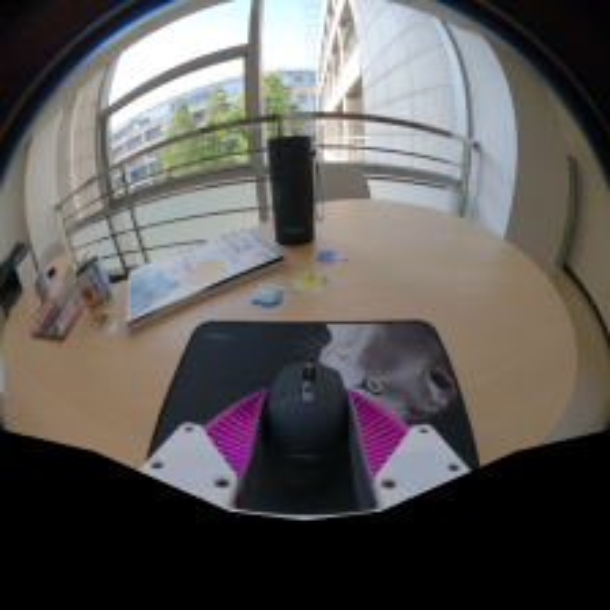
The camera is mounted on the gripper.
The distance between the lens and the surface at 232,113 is 112.5 cm.
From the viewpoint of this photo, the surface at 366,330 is 26.7 cm away.
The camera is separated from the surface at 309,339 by 26.1 cm.
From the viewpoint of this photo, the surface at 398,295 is 31.9 cm away.
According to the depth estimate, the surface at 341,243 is 45.1 cm from the camera.
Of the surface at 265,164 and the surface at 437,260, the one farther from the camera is the surface at 265,164.
